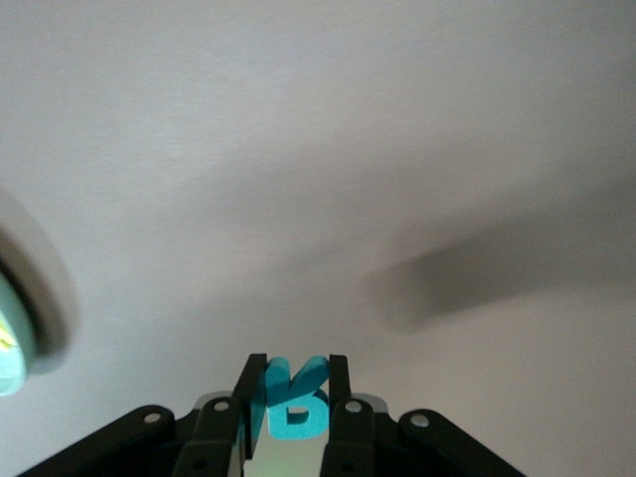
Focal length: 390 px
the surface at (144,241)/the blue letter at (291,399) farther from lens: the surface at (144,241)
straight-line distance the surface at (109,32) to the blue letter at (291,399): 7.6 inches
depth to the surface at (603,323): 7.1 inches
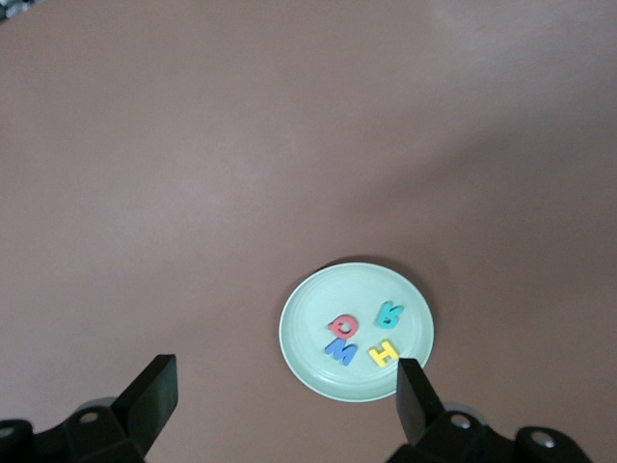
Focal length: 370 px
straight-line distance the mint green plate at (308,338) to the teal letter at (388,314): 4.5 inches
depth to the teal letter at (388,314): 19.5 inches
